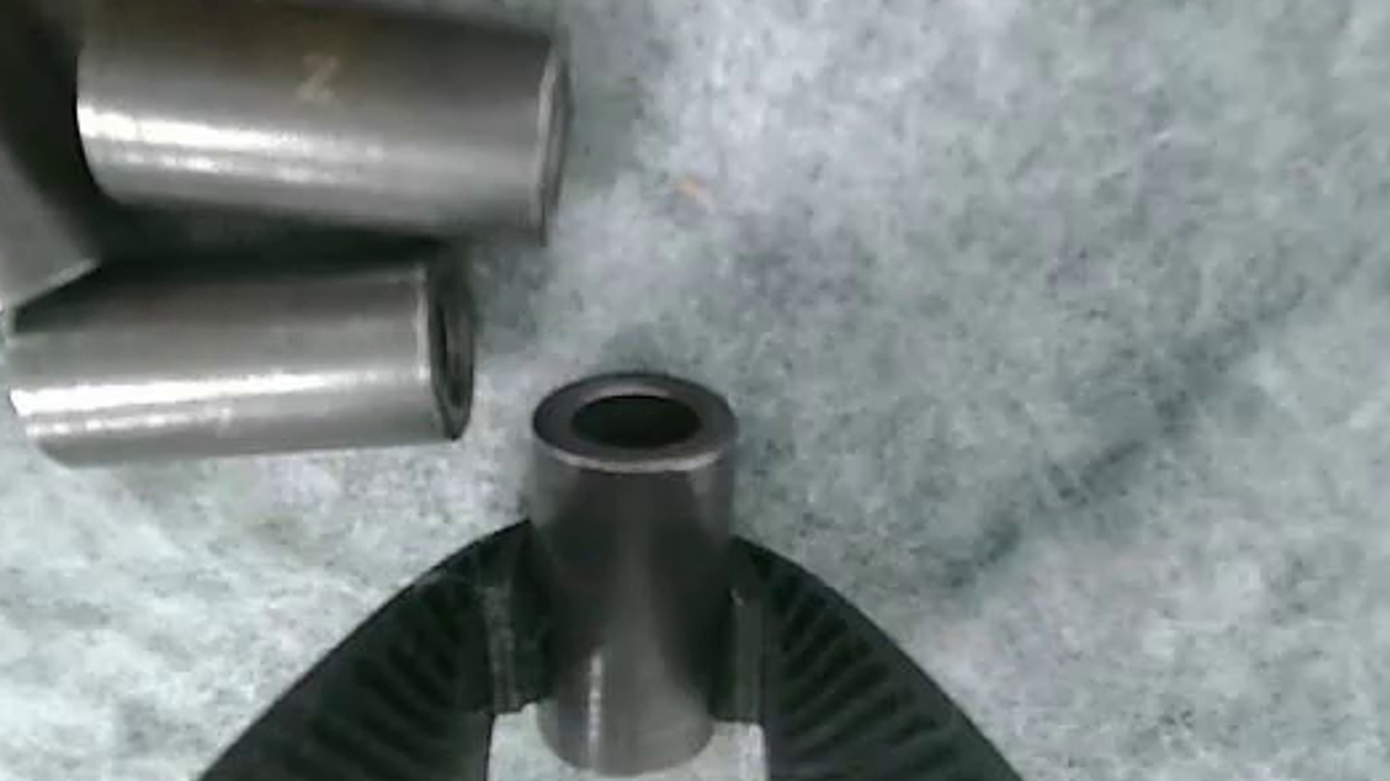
More than 4 centimetres wide: is that true of the dark sleeve at pixel (633, 495)? Write 1 for yes and 0 for no.
0
Along whichever side is longest, how long is the dark sleeve at pixel (633, 495)? Roughly is fine.
4 centimetres
